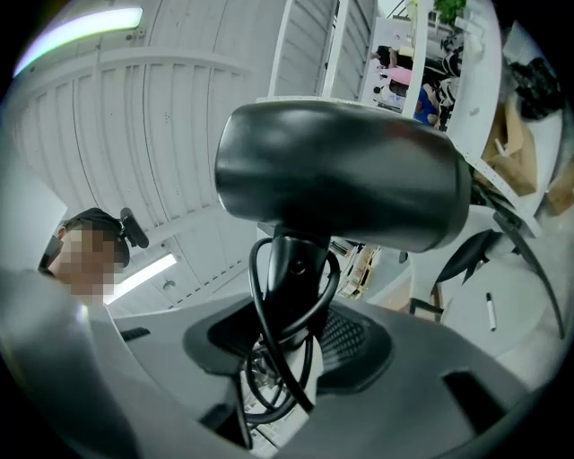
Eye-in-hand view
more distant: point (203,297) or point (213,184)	point (203,297)
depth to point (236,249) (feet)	9.6
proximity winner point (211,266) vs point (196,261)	point (196,261)
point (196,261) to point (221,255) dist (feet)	1.8
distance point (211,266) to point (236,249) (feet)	2.2
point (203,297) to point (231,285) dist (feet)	2.3
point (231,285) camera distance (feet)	9.5
